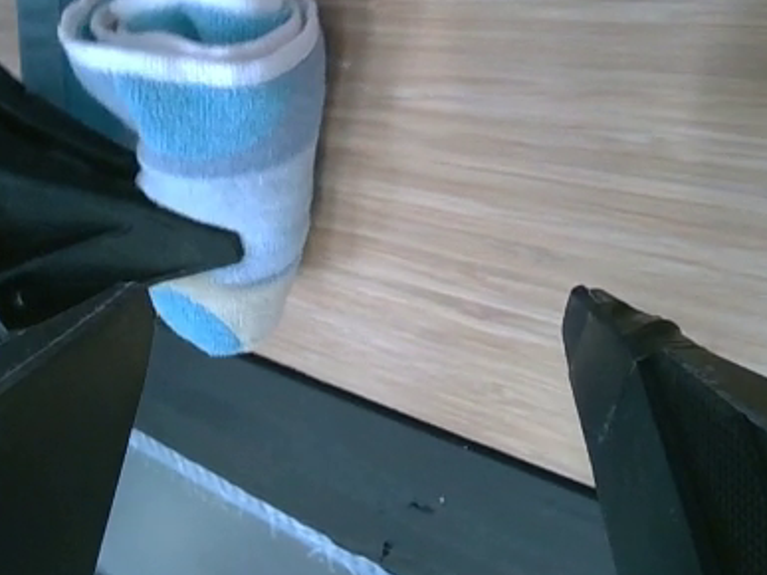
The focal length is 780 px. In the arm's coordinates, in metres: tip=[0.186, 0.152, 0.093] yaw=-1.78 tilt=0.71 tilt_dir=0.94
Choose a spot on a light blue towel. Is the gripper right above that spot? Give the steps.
Light blue towel: pixel (161, 36)
Where the gripper would land: (554, 128)
Error right in the picture ≈ -0.091 m
Error up in the picture ≈ 0.018 m
Picture right, in the arm's axes = (cos(yaw), sin(yaw)) = (cos(-1.78), sin(-1.78)) = (-0.208, -0.978)
Picture up, in the arm's axes = (-sin(yaw), cos(yaw)) = (0.978, -0.208)
Move = error right × picture right + error up × picture up = -0.091 × (-0.208, -0.978) + 0.018 × (0.978, -0.208) = (0.037, 0.085) m
Target = tip + move = (0.186, 0.152) + (0.037, 0.085) = (0.223, 0.237) m
Distance to move = √(0.037² + 0.085²) = 0.093 m
Lined up (within 0.02 m)? 0.093 ≥ 0.02, so no
